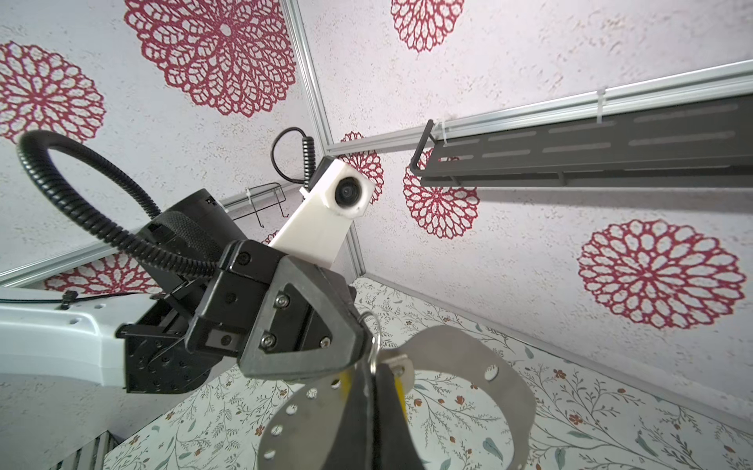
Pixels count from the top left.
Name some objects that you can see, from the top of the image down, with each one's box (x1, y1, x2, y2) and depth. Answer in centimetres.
1. black metal shelf: [410, 95, 753, 188]; 30.7 cm
2. black wire hook rack: [226, 182, 289, 228]; 72.8 cm

